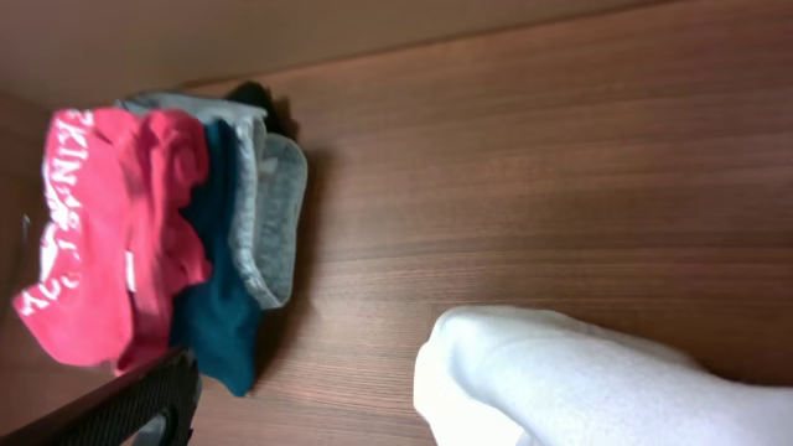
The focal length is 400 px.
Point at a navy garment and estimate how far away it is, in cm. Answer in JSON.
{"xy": [216, 309], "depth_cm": 36.0}
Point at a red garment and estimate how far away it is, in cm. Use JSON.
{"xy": [125, 160], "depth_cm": 32.7}
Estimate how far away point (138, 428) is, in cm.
7.4
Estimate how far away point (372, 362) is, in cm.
38.1
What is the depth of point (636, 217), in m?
0.336
